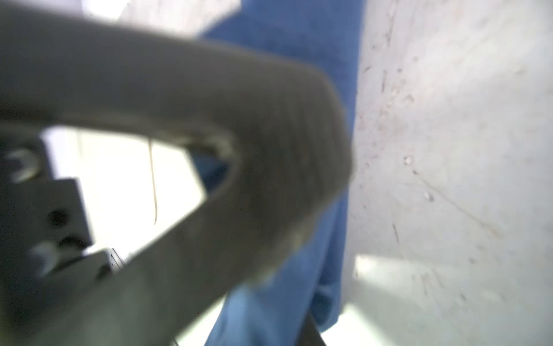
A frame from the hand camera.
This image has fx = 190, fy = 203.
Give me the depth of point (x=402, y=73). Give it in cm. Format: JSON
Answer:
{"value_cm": 6.9}
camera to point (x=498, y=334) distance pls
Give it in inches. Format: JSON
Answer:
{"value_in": 2.4}
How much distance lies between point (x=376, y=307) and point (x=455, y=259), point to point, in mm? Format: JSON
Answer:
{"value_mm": 38}
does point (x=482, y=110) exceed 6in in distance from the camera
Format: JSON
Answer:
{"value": false}
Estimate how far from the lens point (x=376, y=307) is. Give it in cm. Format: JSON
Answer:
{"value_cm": 8.4}
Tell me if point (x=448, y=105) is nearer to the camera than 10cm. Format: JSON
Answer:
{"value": true}
